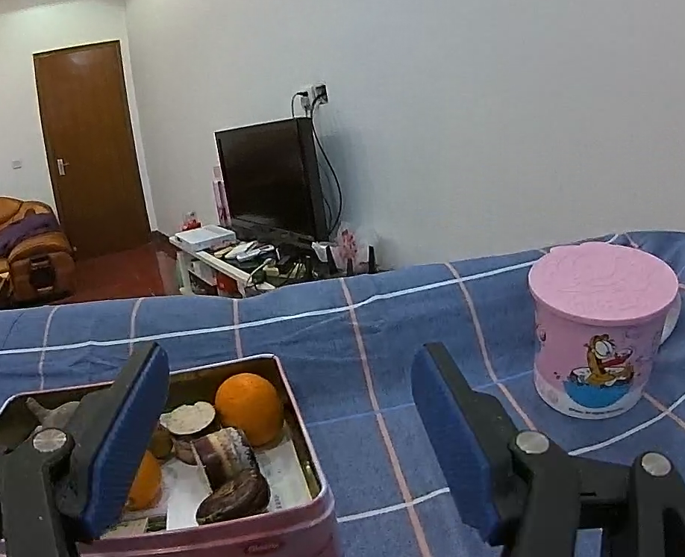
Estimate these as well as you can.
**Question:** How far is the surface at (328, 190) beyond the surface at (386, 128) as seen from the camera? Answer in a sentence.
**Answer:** That's about 0.29 m.

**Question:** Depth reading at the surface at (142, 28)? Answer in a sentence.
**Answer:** I'd estimate 3.26 m.

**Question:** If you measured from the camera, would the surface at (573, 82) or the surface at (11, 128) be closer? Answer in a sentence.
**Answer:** The closer one is the surface at (573, 82).

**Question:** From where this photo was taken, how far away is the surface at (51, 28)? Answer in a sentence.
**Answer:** The depth is 3.25 m.

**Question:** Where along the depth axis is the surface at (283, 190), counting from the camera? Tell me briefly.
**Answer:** 1.76 m from the camera.

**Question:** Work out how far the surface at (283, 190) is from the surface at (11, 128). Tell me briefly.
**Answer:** About 3.30 m, straight-line.

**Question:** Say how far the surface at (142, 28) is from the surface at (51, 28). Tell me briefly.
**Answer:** Somewhere around 1.08 m.

